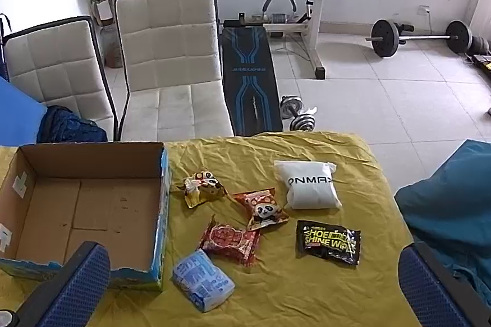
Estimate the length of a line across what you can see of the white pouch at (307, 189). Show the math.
Real size ≈ 10.2 cm
Endpoints: (307, 161), (308, 210)
Size in the image = √((308 - 307)² + (210 - 161)²) = 49 px
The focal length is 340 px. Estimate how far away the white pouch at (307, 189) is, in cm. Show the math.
Distance from the camera = focal length × real size / size in the image = 340 × 10.2 / 49 = 70.8 cm
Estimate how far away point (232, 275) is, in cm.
56.7
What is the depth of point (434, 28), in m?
2.561
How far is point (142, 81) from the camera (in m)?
1.343
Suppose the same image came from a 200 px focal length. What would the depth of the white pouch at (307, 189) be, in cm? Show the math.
Distance from the camera = focal length × real size / size in the image = 200 × 10.2 / 49 = 41.6 cm
